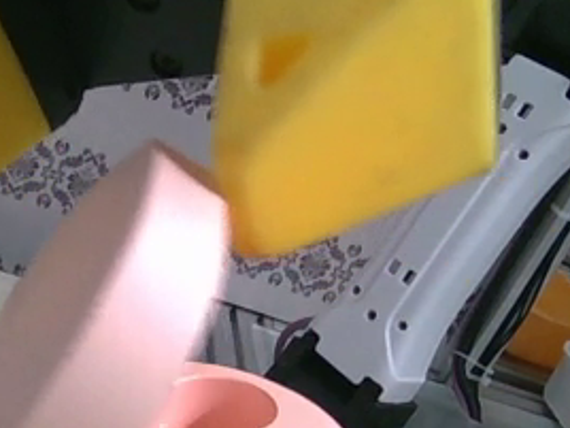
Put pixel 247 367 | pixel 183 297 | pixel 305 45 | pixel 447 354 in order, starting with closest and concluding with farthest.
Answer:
pixel 183 297 < pixel 305 45 < pixel 247 367 < pixel 447 354

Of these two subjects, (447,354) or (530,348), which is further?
(530,348)

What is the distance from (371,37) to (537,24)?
0.401 metres

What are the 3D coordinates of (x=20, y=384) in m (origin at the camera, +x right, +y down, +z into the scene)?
(-0.020, 0.013, 0.062)

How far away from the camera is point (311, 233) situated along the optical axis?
92 mm

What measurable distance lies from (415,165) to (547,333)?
37.43 inches

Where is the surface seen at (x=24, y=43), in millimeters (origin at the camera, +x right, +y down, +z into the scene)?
(-47, -31, 149)

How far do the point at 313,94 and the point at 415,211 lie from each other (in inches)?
15.89

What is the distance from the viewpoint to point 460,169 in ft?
0.330

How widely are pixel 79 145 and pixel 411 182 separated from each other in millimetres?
684

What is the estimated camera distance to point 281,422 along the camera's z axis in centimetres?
9.1

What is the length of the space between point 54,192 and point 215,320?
0.194 meters

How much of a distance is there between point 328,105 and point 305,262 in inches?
29.26

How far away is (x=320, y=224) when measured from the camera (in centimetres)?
9.2

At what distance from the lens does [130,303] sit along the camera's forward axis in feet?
0.195

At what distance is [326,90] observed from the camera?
0.274 feet

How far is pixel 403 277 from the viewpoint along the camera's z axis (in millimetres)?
470

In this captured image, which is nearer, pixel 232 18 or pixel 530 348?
pixel 232 18

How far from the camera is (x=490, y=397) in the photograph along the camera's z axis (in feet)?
2.950

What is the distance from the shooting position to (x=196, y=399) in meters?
0.092

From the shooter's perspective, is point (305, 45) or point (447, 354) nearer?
point (305, 45)

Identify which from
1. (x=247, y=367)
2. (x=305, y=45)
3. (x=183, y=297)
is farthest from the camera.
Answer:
(x=247, y=367)

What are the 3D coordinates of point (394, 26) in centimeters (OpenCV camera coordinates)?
(1.0, -1.8, 8.5)
